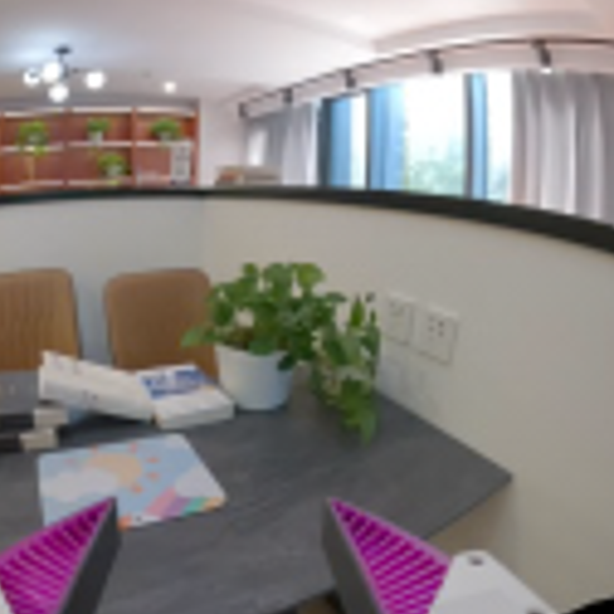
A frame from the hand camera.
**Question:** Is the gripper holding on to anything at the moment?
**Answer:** No, nothing

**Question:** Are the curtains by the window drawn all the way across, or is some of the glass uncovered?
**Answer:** They are partly open, leaving some of the glass uncovered.

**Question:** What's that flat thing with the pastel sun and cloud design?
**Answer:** It looks like a mouse pad

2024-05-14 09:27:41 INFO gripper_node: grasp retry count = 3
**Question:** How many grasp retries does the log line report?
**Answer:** 3 retries

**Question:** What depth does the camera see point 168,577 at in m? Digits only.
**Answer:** 0.39

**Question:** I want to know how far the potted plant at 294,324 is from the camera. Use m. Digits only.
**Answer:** 0.70

